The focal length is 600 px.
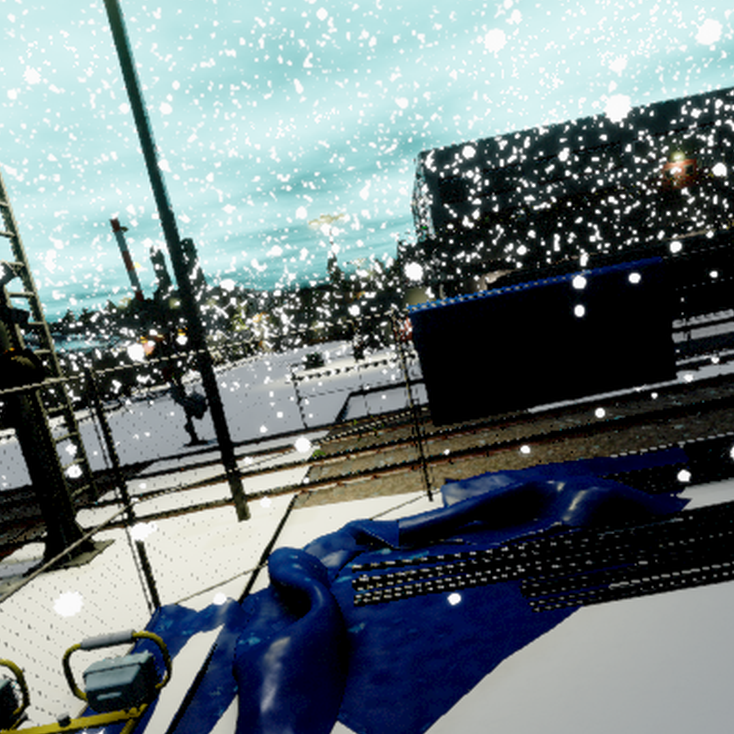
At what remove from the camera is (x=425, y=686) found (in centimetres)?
482

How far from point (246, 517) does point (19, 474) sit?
17486 mm

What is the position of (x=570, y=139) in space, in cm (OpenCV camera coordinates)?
(1649, -1797, 4941)

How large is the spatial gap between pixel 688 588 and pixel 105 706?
5161 millimetres

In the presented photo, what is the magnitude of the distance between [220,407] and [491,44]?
699cm

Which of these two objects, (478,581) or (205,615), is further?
(205,615)

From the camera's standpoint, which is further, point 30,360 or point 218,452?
point 218,452

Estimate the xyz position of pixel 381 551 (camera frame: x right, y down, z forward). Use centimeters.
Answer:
(20, 254, 794)

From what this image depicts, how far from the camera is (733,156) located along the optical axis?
4871 centimetres

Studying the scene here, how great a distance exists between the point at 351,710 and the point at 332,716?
16 centimetres

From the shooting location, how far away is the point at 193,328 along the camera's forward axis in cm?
1011

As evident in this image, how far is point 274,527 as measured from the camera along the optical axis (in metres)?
9.66

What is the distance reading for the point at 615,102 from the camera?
2.88 meters

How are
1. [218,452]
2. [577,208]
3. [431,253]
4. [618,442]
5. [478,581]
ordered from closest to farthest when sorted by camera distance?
[478,581] → [618,442] → [218,452] → [577,208] → [431,253]

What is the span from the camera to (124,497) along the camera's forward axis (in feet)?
23.1

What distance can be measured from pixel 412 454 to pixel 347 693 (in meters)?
8.04

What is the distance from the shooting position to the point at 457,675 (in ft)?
16.0

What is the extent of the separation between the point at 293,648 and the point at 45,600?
530cm

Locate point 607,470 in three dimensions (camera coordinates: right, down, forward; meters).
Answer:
(3.69, 1.63, 8.86)

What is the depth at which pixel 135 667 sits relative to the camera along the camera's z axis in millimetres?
2848

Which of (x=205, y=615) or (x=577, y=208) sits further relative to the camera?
(x=577, y=208)

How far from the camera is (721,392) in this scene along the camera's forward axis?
12.4 metres

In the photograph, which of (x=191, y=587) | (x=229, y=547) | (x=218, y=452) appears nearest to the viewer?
(x=191, y=587)
